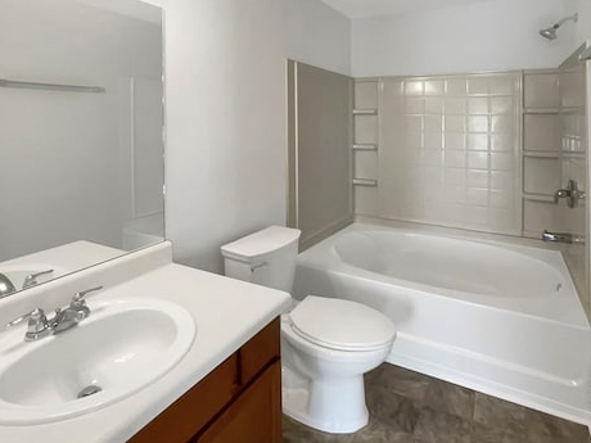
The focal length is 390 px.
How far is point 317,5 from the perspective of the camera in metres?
2.85

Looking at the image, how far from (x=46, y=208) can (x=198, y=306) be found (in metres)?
0.58

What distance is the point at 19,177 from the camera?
119cm

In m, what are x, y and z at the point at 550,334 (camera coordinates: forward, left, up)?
(1.85, -1.24, -0.55)

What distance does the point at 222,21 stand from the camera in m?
1.99

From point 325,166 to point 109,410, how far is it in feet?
8.20

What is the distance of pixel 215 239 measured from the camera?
205 centimetres

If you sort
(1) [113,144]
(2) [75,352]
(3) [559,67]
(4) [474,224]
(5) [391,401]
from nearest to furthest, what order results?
(2) [75,352] → (1) [113,144] → (5) [391,401] → (3) [559,67] → (4) [474,224]

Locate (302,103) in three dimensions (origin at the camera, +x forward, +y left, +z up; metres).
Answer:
(2.69, -0.05, 0.82)

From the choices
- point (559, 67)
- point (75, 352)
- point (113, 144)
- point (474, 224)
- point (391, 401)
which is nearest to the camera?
point (75, 352)

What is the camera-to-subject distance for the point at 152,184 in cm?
166

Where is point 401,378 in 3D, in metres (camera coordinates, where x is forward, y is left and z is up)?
(2.16, -0.60, -0.88)

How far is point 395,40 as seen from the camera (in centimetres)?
323

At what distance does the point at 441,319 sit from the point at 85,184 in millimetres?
1844

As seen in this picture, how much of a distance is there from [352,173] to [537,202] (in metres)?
1.51

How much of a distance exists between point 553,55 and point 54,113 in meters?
3.07

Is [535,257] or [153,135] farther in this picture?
[535,257]

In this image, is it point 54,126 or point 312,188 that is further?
point 312,188

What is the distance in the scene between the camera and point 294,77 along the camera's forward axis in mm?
2561

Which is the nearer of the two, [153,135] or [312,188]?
[153,135]

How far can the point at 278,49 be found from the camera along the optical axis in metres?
2.42

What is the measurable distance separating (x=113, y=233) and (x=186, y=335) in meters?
0.63

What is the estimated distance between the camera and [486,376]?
2.02 metres
